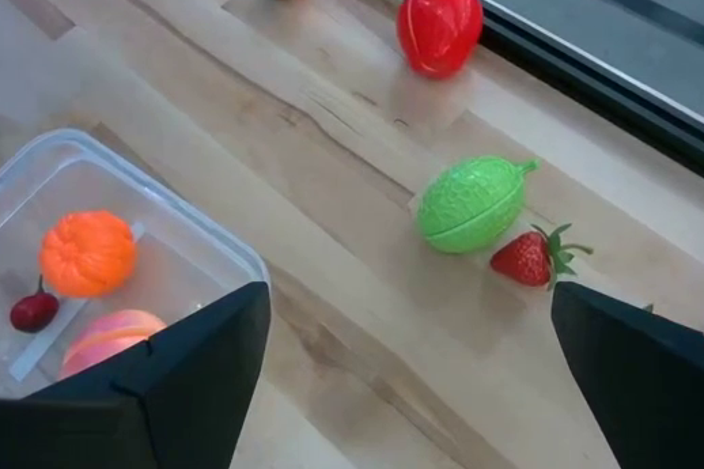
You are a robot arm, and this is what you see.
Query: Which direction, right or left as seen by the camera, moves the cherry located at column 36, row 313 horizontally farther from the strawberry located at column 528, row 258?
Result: left
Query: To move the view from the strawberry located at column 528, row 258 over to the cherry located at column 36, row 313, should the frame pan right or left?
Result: left
